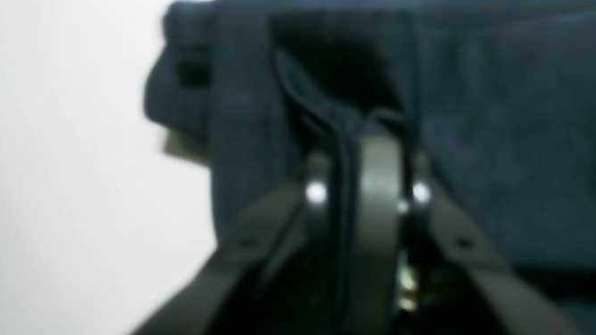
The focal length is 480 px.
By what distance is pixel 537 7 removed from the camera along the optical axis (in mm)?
125

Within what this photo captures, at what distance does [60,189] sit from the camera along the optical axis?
181 millimetres

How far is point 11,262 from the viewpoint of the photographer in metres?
0.184

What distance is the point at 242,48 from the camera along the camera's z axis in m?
0.139

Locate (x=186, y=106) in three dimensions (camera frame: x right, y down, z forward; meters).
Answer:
(-0.032, -0.018, 0.151)

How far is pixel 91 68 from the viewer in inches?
7.21

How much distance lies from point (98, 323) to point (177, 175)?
0.057 m

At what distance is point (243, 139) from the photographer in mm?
138

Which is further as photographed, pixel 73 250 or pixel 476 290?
pixel 73 250

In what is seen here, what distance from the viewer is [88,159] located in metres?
0.179

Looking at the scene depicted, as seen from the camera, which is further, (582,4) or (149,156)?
(149,156)

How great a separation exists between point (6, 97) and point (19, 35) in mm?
24

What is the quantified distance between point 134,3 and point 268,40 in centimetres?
6.9

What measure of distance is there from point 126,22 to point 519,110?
0.444 ft

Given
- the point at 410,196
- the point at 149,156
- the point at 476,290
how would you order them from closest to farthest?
the point at 476,290 → the point at 410,196 → the point at 149,156

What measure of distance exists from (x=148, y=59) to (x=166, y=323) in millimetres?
128

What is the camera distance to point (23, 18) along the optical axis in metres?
0.197

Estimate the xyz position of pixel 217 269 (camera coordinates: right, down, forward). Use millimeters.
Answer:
(-12, 16, 77)

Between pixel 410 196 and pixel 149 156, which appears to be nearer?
pixel 410 196

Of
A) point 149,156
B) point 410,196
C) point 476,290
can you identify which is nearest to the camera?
point 476,290

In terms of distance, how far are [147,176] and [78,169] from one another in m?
0.028

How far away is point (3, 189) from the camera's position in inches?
7.45

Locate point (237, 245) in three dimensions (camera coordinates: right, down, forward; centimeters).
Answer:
(-1.0, 1.4, 8.4)
